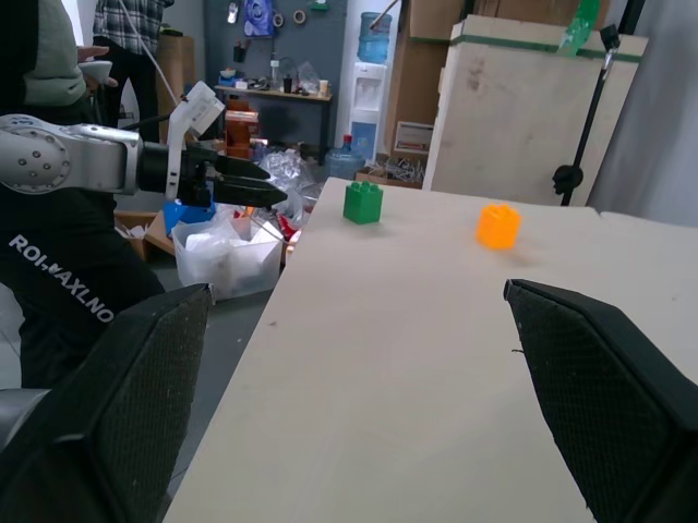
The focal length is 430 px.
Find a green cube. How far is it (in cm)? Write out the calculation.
Pixel: (362, 201)
Edges: (361, 224), (365, 181)
Apparent span = sqrt((365 - 361)**2 + (224 - 181)**2) = 43 px
Physical span ~ 5.2 cm
Depth = focal length * physical span / apparent span = 430 * 5.2 / 43 = 52.0 cm
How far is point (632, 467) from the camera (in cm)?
6.2
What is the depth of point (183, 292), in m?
0.09
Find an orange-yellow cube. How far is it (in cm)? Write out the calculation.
Pixel: (500, 220)
Edges: (493, 248), (504, 204)
Apparent span = sqrt((504 - 493)**2 + (248 - 204)**2) = 45 px
Physical span ~ 5.4 cm
Depth = focal length * physical span / apparent span = 430 * 5.4 / 45 = 51.6 cm
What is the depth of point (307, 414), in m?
0.24
